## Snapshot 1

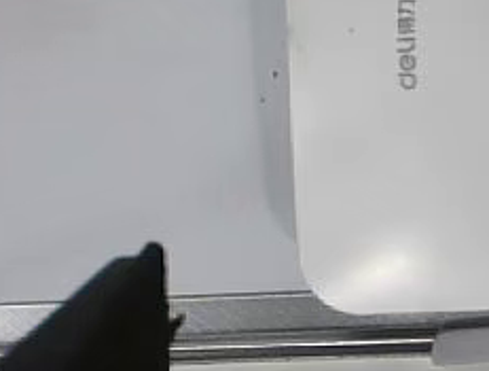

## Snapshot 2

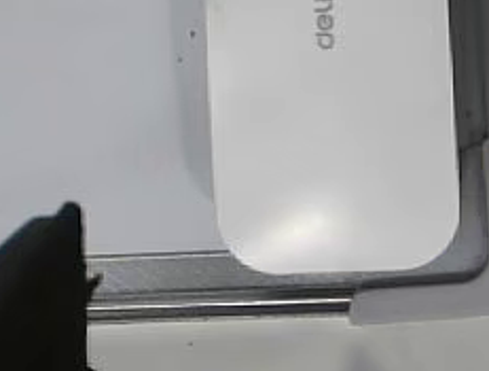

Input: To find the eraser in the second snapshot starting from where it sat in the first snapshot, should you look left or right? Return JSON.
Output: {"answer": "left"}
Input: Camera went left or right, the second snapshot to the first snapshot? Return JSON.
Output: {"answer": "left"}
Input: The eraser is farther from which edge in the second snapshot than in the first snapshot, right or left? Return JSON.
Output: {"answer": "right"}
